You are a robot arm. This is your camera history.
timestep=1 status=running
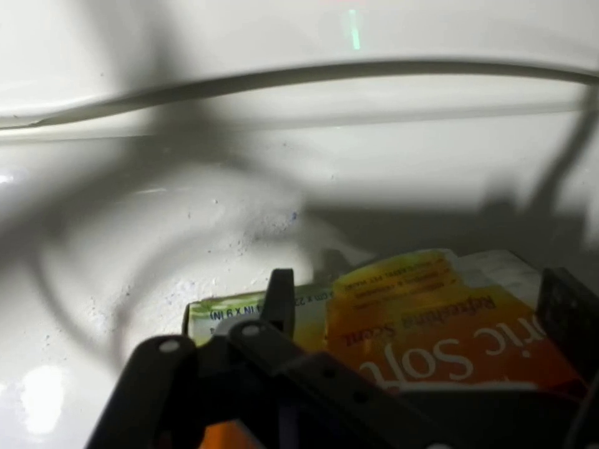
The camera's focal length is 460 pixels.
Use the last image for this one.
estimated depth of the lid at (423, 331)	17.1 cm
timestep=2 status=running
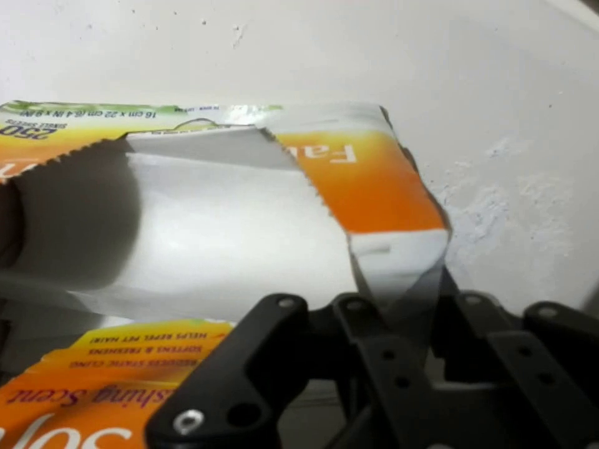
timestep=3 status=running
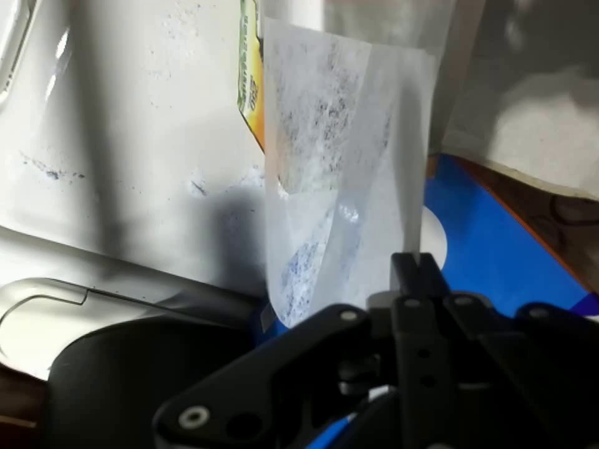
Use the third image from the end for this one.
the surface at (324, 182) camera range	22.9 cm
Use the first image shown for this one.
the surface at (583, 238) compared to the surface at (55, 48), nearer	the surface at (55, 48)
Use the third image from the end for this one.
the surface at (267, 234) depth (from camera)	22.8 cm
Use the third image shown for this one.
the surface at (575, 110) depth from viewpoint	26.4 cm
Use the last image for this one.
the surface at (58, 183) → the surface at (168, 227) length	9.5 cm
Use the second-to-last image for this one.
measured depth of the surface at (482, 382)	10.5 cm
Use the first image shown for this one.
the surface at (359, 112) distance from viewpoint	24.2 cm
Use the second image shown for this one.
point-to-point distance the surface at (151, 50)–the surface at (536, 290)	26.7 cm
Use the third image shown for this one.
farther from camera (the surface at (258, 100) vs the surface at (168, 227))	the surface at (168, 227)
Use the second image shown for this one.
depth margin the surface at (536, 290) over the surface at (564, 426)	21.5 cm
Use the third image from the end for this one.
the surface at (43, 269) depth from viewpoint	20.7 cm
